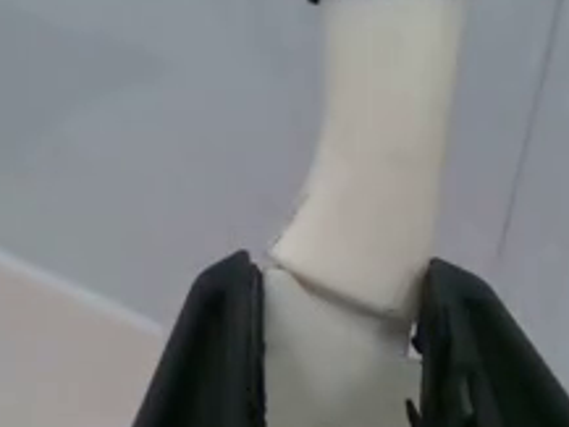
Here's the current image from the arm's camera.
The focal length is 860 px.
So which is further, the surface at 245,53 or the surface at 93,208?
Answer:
the surface at 93,208
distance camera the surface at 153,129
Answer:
58.1cm or so.
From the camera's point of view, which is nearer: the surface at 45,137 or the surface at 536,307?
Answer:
The surface at 536,307 is closer.
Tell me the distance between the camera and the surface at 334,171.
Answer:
That's 11.9cm.
